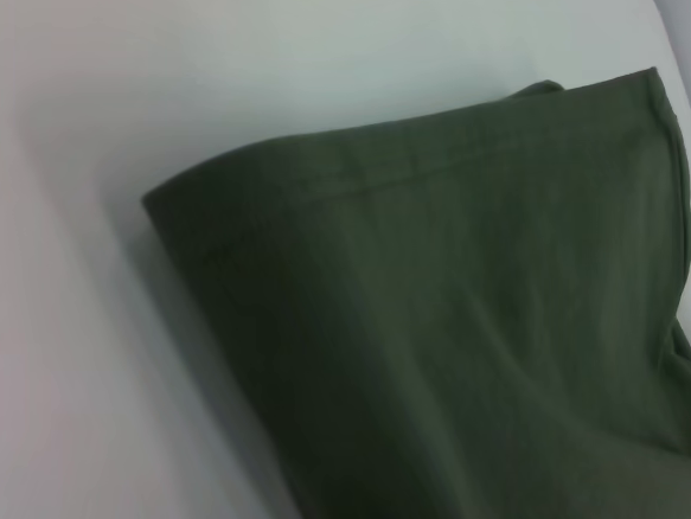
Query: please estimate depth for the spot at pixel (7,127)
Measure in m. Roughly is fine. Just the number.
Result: 0.16
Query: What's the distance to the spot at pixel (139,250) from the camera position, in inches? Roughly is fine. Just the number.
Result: 7
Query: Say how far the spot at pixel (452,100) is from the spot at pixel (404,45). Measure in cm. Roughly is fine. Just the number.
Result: 4
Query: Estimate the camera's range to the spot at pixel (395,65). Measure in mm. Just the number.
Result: 300
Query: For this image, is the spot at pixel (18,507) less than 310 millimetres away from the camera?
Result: yes
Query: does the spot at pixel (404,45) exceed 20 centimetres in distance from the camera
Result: yes
